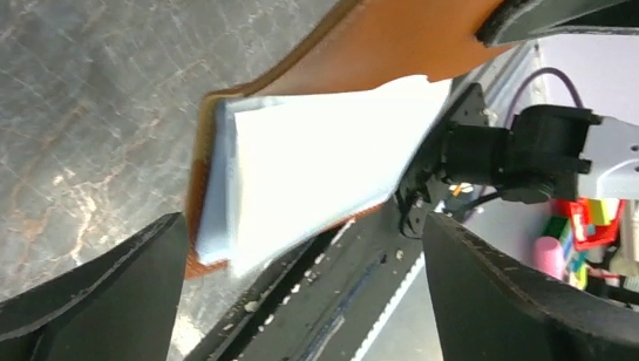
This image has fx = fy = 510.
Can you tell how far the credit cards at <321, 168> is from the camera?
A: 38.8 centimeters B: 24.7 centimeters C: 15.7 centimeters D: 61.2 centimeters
C
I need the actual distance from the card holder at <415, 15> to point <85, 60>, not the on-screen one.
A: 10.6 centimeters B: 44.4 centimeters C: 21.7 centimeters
C
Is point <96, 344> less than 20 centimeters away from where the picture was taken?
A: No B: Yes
B
